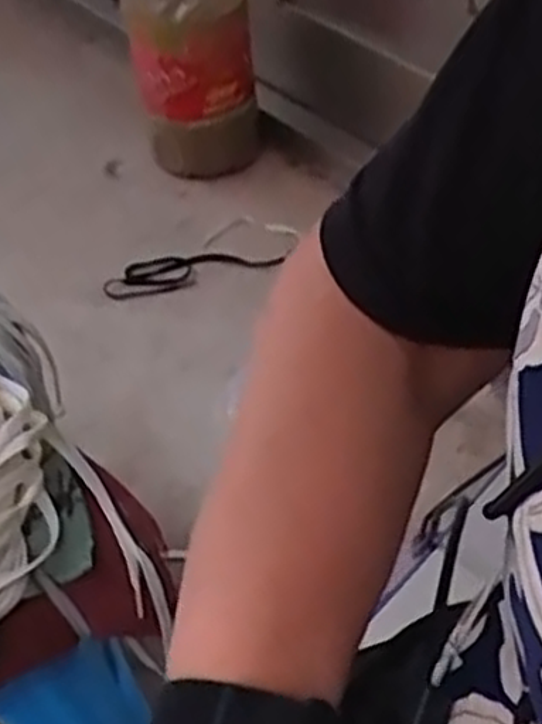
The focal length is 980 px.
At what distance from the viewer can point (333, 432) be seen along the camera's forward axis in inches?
12.89

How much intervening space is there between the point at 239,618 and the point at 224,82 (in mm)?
1242

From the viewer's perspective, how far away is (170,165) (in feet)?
4.81

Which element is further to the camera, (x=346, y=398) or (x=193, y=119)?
(x=193, y=119)

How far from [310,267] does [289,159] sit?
117.4 centimetres

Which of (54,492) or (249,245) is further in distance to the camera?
(249,245)

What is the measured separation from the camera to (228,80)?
1445 mm

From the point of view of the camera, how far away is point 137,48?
1337 mm

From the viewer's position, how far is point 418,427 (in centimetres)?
35.0

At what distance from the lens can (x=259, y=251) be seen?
4.362 ft

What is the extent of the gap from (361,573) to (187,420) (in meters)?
0.74

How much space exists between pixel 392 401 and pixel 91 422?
2.442 ft

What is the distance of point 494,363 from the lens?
351 mm

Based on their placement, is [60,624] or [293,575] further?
[60,624]

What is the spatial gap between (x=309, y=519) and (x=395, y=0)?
1105mm

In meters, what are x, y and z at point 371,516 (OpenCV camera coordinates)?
(0.035, 0.054, 0.336)

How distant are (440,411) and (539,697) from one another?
0.392ft

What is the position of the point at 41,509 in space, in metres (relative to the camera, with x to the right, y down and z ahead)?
(-0.130, 0.084, 0.565)

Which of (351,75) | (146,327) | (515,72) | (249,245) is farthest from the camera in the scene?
(351,75)

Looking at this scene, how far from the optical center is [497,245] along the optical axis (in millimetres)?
285

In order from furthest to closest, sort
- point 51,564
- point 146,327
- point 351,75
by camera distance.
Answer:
1. point 351,75
2. point 146,327
3. point 51,564

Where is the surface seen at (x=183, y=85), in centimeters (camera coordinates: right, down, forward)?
(-11.7, -37.1, 137.8)

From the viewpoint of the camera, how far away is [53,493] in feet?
1.91
